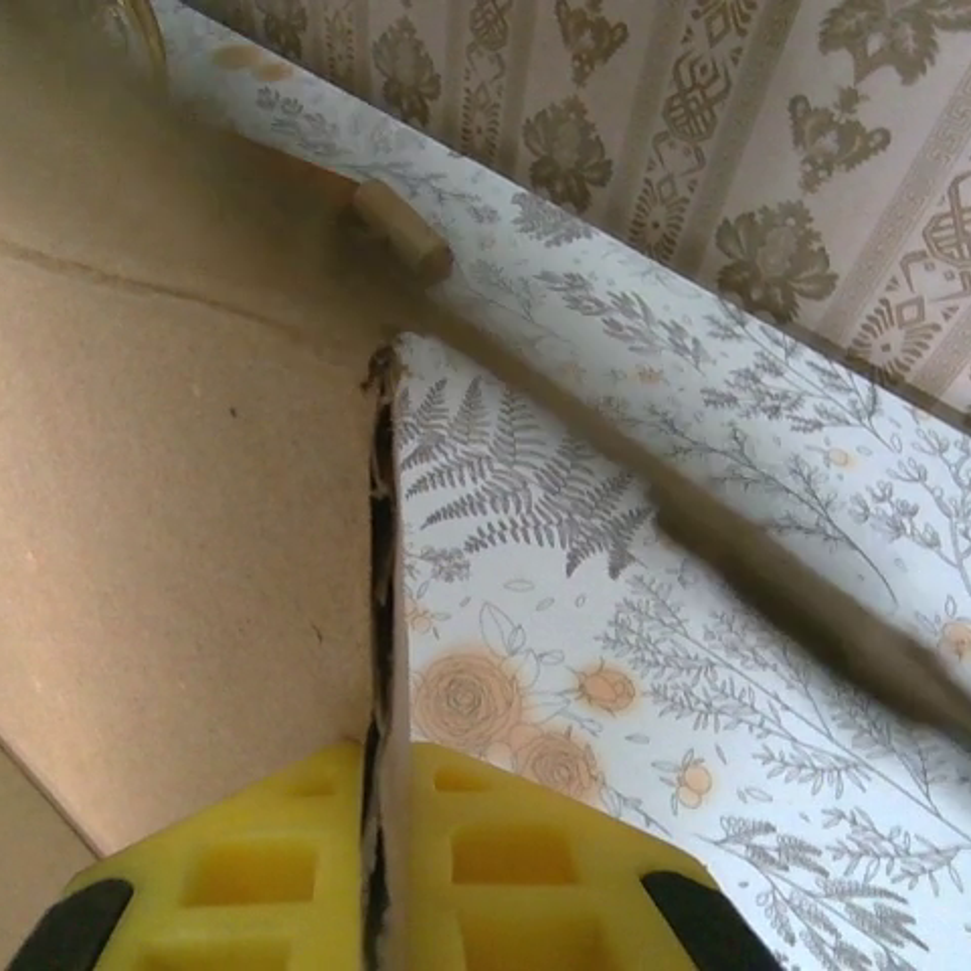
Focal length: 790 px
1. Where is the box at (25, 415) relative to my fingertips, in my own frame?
left by 0.052 m, up by 0.032 m and forward by 0.040 m
